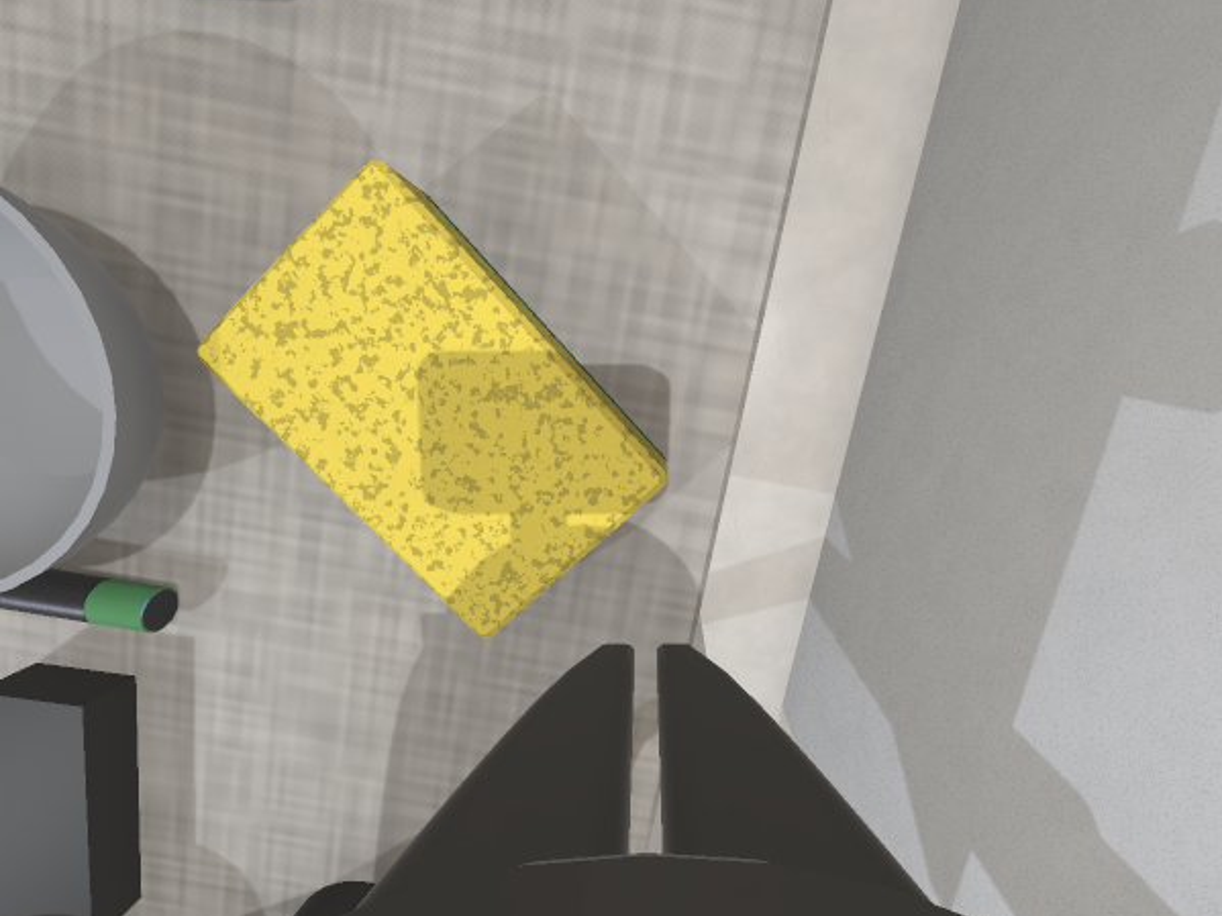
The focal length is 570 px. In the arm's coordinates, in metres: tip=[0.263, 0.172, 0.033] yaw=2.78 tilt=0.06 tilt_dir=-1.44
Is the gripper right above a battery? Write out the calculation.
Battery: pixel (94, 600)
Spot straight below the gripper: (651, 558)
Gap right in the picture ≈ -0.169 m
Gap up in the picture ≈ -0.011 m
Picture right, in the arm's axes = (cos(yaw), sin(yaw)) = (cos(2.78), sin(2.78)) = (-0.935, 0.354)
Picture up, in the arm's axes = (-sin(yaw), cos(yaw)) = (-0.354, -0.935)
Move = gap right × picture right + gap up × picture up = -0.169 × (-0.935, 0.354) + (-0.011) × (-0.354, -0.935) = (0.162, -0.050) m
Goal = tip + move = (0.263, 0.172) + (0.162, -0.050) = (0.425, 0.122) m
Length of the move = √(0.162² + (-0.050)²) = 0.170 m
Lined up (within 0.02 m)? 0.170 ≥ 0.02, so no
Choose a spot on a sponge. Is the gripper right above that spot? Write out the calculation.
Sponge: pixel (433, 400)
Spot straight below the gripper: (651, 558)
Gap right in the picture ≈ -0.056 m
Gap up in the picture ≈ 0.052 m
Picture right, in the arm's axes = (cos(yaw), sin(yaw)) = (cos(2.78), sin(2.78)) = (-0.935, 0.354)
Picture up, in the arm's axes = (-sin(yaw), cos(yaw)) = (-0.354, -0.935)
Move = gap right × picture right + gap up × picture up = -0.056 × (-0.935, 0.354) + 0.052 × (-0.354, -0.935) = (0.034, -0.068) m
Goal = tip + move = (0.263, 0.172) + (0.034, -0.068) = (0.297, 0.104) m
Length of the move = √(0.034² + (-0.068)²) = 0.076 m
Lined up (within 0.02 m)? 0.076 ≥ 0.02, so no
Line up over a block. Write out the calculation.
Block: pixel (68, 802)
Spot straight below the gripper: (651, 558)
Gap right in the picture ≈ -0.185 m
Gap up in the picture ≈ -0.077 m
Picture right, in the arm's axes = (cos(yaw), sin(yaw)) = (cos(2.78), sin(2.78)) = (-0.935, 0.354)
Picture up, in the arm's axes = (-sin(yaw), cos(yaw)) = (-0.354, -0.935)
Move = gap right × picture right + gap up × picture up = -0.185 × (-0.935, 0.354) + (-0.077) × (-0.354, -0.935) = (0.200, 0.007) m
Goal = tip + move = (0.263, 0.172) + (0.200, 0.007) = (0.463, 0.179) m
Length of the move = √(0.200² + 0.007²) = 0.200 m
Lined up before moving (within 0.02 m)? 0.200 ≥ 0.02, so no
